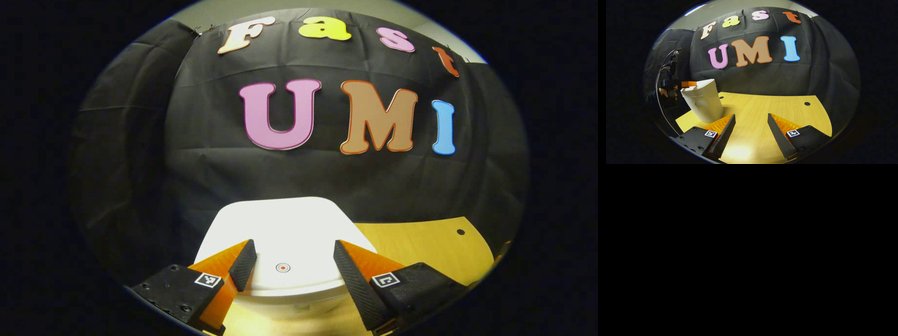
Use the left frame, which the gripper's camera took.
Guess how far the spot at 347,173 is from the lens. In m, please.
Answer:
0.581
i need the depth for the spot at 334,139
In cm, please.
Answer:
54.3
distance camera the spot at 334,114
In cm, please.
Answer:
51.3
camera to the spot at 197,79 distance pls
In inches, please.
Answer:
19.8
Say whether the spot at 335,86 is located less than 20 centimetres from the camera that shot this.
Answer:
no
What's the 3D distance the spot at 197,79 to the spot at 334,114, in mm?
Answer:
674
